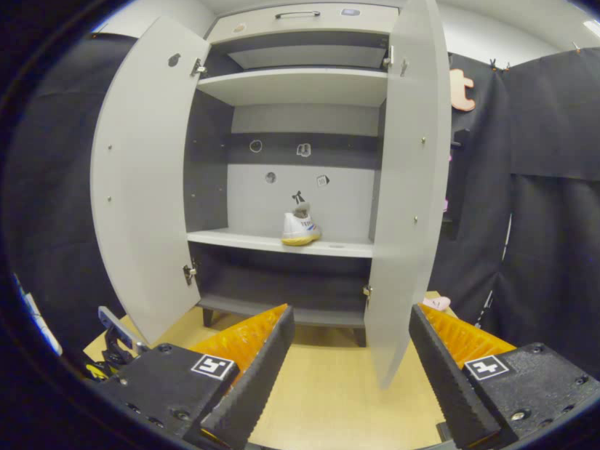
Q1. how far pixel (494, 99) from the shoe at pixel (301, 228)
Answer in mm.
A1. 1006mm.

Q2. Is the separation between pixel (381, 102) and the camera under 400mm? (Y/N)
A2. N.

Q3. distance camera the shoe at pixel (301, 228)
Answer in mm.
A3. 446mm.

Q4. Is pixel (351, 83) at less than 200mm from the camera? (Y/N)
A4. N.

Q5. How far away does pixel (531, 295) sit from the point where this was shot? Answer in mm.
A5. 562mm.

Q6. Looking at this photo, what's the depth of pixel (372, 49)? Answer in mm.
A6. 401mm.

